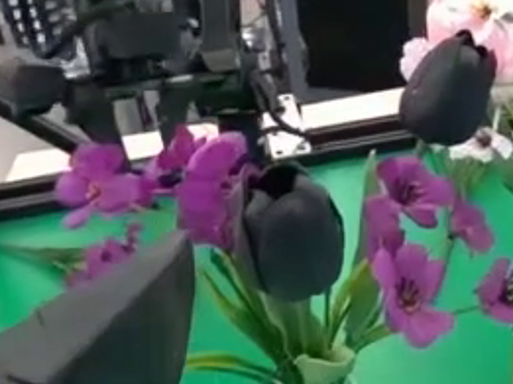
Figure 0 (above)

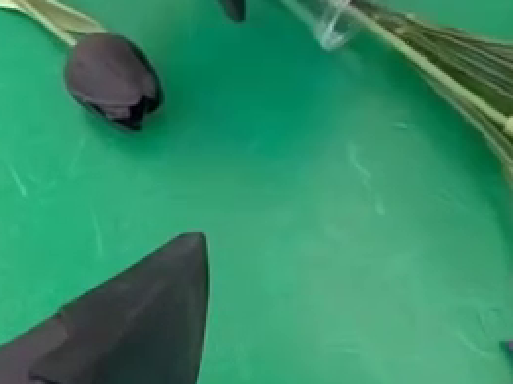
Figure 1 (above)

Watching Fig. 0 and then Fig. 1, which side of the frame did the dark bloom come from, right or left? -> right
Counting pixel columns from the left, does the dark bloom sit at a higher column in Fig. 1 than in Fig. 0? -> no
